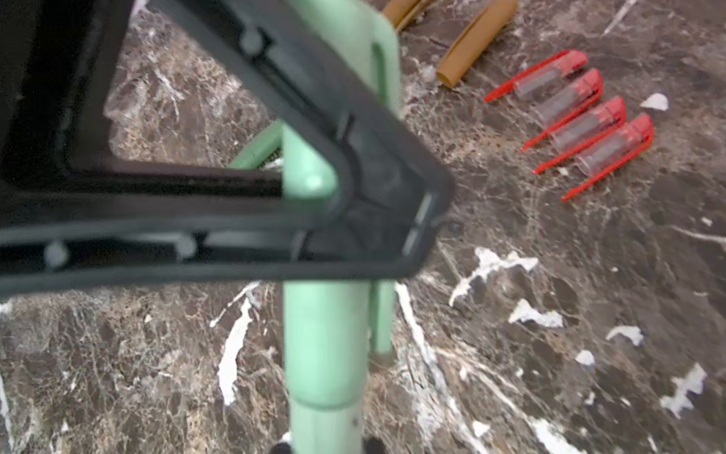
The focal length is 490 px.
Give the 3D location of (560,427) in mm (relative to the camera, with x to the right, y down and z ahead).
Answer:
(78, 73, 219)

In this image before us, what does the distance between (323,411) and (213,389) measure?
0.207 meters

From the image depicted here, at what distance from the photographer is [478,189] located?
0.258 meters

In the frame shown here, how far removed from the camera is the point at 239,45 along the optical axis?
0.057 m

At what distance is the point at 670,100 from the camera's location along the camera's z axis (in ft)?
0.785

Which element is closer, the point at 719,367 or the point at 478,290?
the point at 719,367

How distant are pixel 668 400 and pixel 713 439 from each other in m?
0.016

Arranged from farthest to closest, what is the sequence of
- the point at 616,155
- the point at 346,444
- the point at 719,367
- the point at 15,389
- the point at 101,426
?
the point at 15,389, the point at 101,426, the point at 616,155, the point at 719,367, the point at 346,444

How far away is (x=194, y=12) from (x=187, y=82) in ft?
1.081

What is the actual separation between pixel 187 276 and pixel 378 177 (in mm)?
28

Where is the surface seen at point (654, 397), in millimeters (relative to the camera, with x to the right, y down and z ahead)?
(111, 59, 212)

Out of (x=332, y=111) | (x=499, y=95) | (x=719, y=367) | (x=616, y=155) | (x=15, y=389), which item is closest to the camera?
(x=332, y=111)

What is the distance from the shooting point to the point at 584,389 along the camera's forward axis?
22.0 cm

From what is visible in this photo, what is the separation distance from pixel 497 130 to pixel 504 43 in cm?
5.1

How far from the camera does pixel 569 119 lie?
249mm

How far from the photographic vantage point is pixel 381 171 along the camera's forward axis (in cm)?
6.5

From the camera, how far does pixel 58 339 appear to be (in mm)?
322

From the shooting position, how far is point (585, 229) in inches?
9.29

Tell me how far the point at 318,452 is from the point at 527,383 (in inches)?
6.24

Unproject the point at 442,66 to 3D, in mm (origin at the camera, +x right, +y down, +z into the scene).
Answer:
(43, -85, 272)

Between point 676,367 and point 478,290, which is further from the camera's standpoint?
point 478,290

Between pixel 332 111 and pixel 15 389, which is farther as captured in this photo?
pixel 15 389

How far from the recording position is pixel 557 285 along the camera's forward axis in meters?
0.234
